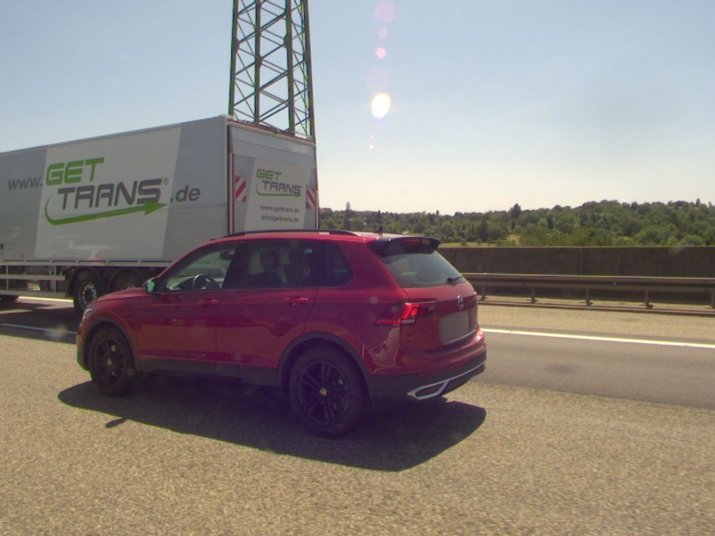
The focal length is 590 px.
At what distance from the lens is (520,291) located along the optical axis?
1636 cm

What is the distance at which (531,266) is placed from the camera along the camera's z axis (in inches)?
637

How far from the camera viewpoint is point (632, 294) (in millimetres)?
14901

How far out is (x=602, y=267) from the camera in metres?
15.2

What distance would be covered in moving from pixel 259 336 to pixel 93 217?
28.1ft

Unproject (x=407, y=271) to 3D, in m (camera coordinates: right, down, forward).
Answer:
(0.39, 0.02, 4.72)

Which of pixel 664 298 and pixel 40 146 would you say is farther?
pixel 664 298

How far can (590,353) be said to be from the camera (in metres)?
8.52

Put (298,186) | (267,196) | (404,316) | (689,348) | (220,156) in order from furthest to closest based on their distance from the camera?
(298,186), (267,196), (220,156), (689,348), (404,316)

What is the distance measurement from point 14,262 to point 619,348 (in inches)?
498

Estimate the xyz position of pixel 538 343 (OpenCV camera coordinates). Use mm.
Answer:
(2840, 1137, 9407)

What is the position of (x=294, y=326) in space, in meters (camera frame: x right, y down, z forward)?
(-0.51, 0.46, 4.84)

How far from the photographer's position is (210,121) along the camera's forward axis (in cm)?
1014

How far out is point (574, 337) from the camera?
34.1 ft

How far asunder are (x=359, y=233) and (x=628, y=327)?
8062 millimetres

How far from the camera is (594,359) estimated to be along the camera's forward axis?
8040 mm

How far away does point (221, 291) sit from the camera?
5.34 meters

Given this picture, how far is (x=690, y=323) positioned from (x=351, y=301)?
32.4ft

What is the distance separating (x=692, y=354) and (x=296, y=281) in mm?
6351

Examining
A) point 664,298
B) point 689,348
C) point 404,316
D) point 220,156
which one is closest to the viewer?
point 404,316

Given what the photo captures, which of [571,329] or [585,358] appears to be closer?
[585,358]

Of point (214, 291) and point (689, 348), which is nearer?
point (214, 291)

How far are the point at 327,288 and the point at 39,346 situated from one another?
250 inches
